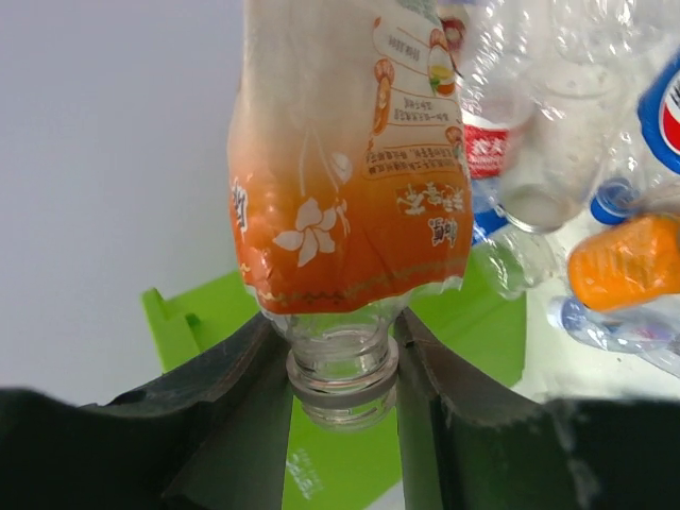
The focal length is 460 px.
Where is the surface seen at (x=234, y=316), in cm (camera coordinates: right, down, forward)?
(-11.4, 6.6, 50.2)

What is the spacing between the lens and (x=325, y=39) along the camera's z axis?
9.0 centimetres

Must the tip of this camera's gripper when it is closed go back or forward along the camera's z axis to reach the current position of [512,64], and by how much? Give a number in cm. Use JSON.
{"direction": "forward", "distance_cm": 18.6}

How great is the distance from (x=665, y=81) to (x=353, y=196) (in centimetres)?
25.0

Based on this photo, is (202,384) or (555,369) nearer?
(202,384)

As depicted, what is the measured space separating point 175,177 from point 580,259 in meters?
0.573

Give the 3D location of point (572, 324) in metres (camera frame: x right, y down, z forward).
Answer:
(0.210, 0.063, 0.405)

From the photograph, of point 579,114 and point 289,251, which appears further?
point 579,114

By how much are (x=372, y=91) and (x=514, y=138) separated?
0.315 m

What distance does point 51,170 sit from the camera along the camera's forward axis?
0.649 m

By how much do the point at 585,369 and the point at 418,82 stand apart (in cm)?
49.1

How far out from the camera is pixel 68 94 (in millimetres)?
655

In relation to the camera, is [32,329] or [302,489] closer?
[302,489]

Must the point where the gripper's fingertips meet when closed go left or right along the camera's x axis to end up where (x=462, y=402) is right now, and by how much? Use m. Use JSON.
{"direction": "right", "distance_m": 0.018}

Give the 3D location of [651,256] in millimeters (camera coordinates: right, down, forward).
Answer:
(212, 1, 301)

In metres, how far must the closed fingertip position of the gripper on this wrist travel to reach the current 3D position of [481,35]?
0.280

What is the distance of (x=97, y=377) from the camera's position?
0.672 metres

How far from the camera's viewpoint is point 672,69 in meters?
0.240

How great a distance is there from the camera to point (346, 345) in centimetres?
10.3

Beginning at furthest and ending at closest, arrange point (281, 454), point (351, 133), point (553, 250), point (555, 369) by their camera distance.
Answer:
point (555, 369)
point (553, 250)
point (281, 454)
point (351, 133)

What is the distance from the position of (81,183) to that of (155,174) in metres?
0.099

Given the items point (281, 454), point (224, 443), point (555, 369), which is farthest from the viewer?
point (555, 369)

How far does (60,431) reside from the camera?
0.039m

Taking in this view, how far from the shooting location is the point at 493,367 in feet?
1.835

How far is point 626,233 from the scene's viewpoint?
12.62 inches

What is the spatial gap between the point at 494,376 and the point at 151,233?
52.6cm

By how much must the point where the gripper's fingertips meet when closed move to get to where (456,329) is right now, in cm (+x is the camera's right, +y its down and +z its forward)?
(12.3, 6.1, 33.3)
